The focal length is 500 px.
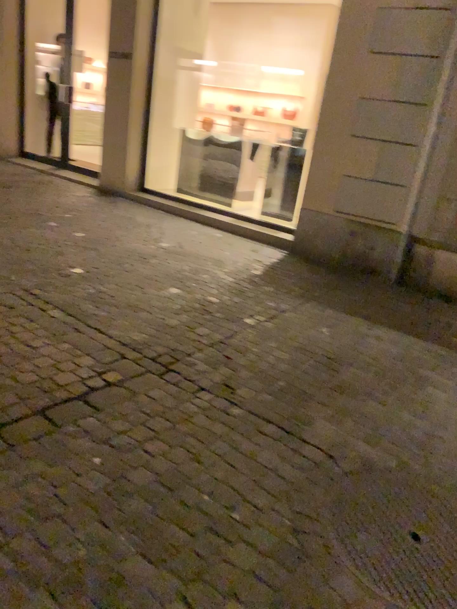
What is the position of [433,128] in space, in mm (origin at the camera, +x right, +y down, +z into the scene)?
(1781, -1468, 4367)

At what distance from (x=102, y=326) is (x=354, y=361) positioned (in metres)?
1.58

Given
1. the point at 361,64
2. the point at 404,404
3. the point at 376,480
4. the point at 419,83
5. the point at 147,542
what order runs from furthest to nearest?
the point at 361,64 > the point at 419,83 > the point at 404,404 > the point at 376,480 > the point at 147,542

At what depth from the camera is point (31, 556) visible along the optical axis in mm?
1484

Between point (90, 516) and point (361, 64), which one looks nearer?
point (90, 516)

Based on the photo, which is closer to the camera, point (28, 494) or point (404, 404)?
point (28, 494)

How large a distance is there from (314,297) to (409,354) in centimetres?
100

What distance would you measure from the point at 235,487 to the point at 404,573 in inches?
25.3

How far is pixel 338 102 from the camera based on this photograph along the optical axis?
497 cm

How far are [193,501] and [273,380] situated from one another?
1.08 meters

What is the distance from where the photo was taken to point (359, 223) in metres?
4.92

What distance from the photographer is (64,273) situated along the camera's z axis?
12.6 feet

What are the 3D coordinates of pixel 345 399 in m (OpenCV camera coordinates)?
(0.63, 0.55, 2.70)

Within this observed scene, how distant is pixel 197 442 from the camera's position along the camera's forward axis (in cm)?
215

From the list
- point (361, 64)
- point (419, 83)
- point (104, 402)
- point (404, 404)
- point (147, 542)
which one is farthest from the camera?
point (361, 64)

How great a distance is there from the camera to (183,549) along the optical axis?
5.26 feet

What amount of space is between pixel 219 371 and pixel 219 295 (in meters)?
1.16

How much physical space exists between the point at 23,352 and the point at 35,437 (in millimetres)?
767

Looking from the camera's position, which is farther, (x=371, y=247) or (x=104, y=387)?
(x=371, y=247)

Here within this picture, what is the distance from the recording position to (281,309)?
12.4 ft

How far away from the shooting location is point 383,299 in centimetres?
432

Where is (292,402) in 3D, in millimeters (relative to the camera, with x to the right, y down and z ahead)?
(336, 539, 2604)

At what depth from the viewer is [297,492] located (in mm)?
1972
